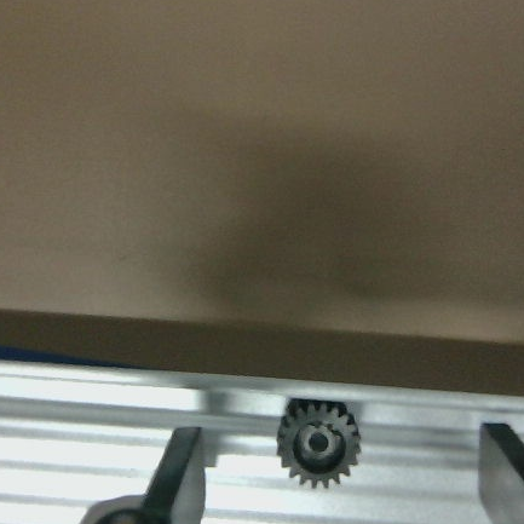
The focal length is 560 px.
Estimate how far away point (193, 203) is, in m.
0.151
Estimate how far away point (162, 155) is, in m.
0.149
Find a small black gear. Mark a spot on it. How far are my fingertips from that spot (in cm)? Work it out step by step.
Where the fingertips would meet: at (339, 448), depth ≈ 16.0 cm
Small black gear: at (317, 438), depth ≈ 14.7 cm
Ahead = object depth - fingertip depth = 14.7 - 16.0 = -1.3 cm
Right of the fingertips ≈ -0.7 cm
Down from the fingertips ≈ -0.7 cm
Distance = √(ahead² + right² + down²) = √((-1.3)² + (-0.7)² + (-0.7)²) = 1.6 cm
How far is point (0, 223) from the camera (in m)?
0.153
